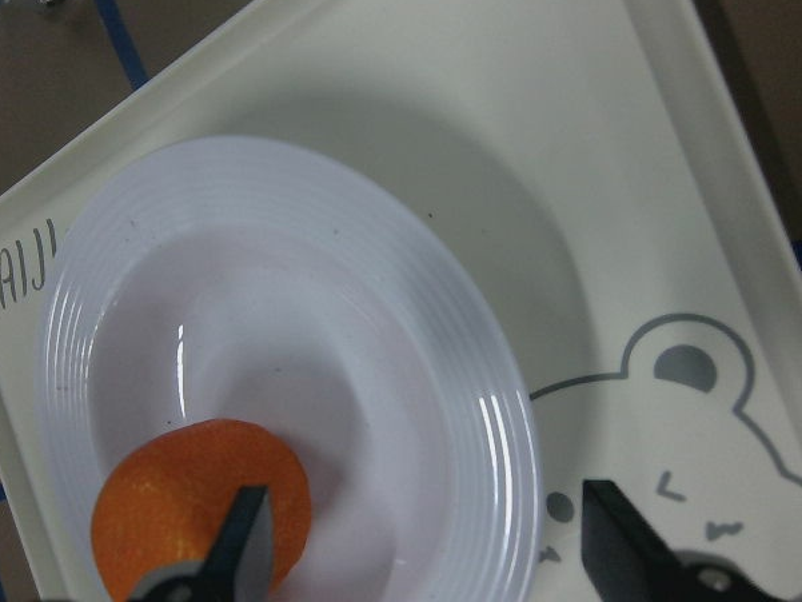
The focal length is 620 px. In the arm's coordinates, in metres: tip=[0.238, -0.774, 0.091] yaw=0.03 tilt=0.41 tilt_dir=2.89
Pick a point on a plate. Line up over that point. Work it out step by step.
Plate: pixel (239, 278)
Where the gripper would land: (464, 461)
Gap right in the picture: about -0.092 m
Gap up in the picture: about 0.060 m
Picture right, in the arm's axes = (cos(yaw), sin(yaw)) = (cos(0.03), sin(0.03)) = (1.000, 0.030)
Picture up, in the arm's axes = (-sin(yaw), cos(yaw)) = (-0.030, 1.000)
Move = gap right * picture right + gap up * picture up = -0.092 * (1.000, 0.030) + 0.060 * (-0.030, 1.000) = (-0.094, 0.057) m
New position = tip + move = (0.238, -0.774) + (-0.094, 0.057) = (0.144, -0.717) m
Distance to move = sqrt((-0.094)^2 + 0.057^2) = 0.110 m
Lined up to begin with (within 0.02 m)? 0.110 >= 0.02, so no
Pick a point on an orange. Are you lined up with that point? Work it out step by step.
Orange: pixel (166, 501)
Where the gripper would land: (464, 461)
Gap right in the picture: about -0.096 m
Gap up in the picture: about -0.015 m
Picture right, in the arm's axes = (cos(yaw), sin(yaw)) = (cos(0.03), sin(0.03)) = (1.000, 0.030)
Picture up, in the arm's axes = (-sin(yaw), cos(yaw)) = (-0.030, 1.000)
Move = gap right * picture right + gap up * picture up = -0.096 * (1.000, 0.030) + (-0.015) * (-0.030, 1.000) = (-0.096, -0.018) m
New position = tip + move = (0.238, -0.774) + (-0.096, -0.018) = (0.142, -0.792) m
Distance to move = sqrt((-0.096)^2 + (-0.018)^2) = 0.098 m
Lined up (within 0.02 m)? 0.098 >= 0.02, so no
